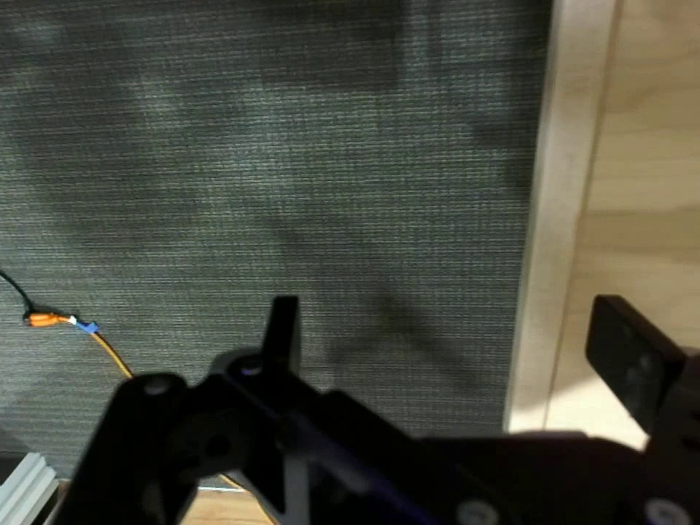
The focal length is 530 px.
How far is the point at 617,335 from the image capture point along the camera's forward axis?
0.474 ft

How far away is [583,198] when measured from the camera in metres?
0.22

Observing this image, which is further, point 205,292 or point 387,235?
point 205,292

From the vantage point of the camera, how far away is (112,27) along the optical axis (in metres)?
0.91

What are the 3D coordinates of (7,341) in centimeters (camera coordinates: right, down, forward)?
(-84.2, 19.5, 131.2)

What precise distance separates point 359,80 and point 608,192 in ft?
2.43

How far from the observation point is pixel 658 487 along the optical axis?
0.243ft

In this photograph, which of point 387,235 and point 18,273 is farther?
point 18,273

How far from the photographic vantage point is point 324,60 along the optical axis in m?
0.89

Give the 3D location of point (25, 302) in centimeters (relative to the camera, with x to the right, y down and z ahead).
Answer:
(-75.4, 9.2, 124.0)

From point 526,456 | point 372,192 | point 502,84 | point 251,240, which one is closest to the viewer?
point 526,456

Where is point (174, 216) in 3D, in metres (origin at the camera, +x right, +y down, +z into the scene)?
(-0.353, -0.092, 1.074)

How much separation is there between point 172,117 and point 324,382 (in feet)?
2.17

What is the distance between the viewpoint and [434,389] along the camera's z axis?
1205 millimetres

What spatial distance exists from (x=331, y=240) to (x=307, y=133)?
21.7 cm

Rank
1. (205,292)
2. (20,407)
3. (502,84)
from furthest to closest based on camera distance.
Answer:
(20,407)
(205,292)
(502,84)

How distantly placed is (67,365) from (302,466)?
1430 millimetres

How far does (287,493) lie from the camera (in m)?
0.10

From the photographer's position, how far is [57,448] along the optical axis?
1492 millimetres

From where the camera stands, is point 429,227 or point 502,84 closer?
point 502,84

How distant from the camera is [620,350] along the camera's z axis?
0.471ft

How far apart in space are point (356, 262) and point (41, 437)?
3.537 feet

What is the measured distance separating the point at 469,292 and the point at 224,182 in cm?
52.6
